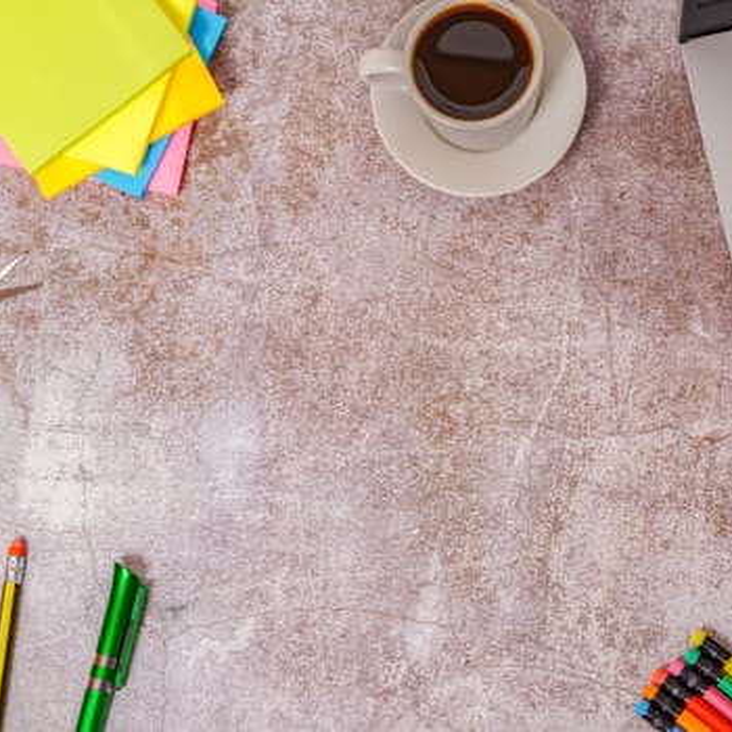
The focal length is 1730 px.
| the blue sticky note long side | 3.1 in |
